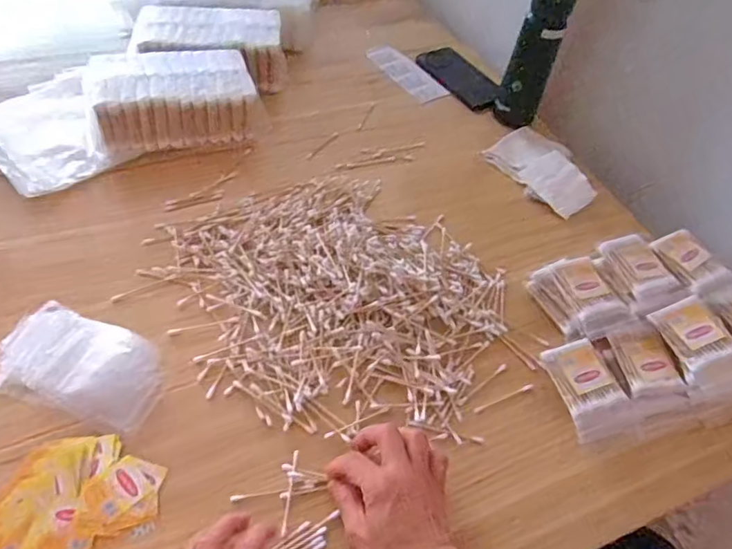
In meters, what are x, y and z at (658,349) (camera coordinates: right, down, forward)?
(0.282, 0.072, 0.528)

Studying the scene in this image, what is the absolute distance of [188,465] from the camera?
45.3 cm

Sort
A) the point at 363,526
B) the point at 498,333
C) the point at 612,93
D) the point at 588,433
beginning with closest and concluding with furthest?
the point at 363,526 < the point at 588,433 < the point at 498,333 < the point at 612,93

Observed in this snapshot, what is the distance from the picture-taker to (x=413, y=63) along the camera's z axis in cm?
86.3

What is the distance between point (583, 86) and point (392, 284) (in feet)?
1.461

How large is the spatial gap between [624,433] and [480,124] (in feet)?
1.482

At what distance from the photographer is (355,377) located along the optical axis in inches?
20.17

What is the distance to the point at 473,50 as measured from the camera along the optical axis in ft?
3.094

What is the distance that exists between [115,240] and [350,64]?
18.25 inches

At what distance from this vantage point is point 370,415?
1.618 ft

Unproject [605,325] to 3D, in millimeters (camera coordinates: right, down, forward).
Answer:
(237, 50, 541)

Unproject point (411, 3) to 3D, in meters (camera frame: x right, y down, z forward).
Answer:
(0.087, -0.521, 1.048)

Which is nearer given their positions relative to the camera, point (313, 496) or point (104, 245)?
point (313, 496)

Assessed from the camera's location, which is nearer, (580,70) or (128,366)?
(128,366)

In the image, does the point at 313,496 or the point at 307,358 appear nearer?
the point at 313,496

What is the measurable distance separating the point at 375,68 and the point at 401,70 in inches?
1.59

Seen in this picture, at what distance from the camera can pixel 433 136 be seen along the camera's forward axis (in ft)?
2.517

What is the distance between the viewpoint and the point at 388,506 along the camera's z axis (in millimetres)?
396

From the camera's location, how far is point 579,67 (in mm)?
774

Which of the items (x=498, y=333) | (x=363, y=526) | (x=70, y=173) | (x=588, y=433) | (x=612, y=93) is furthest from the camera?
(x=612, y=93)

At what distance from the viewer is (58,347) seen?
48.6cm

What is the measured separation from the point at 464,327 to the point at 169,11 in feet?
2.028

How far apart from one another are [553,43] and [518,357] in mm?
404
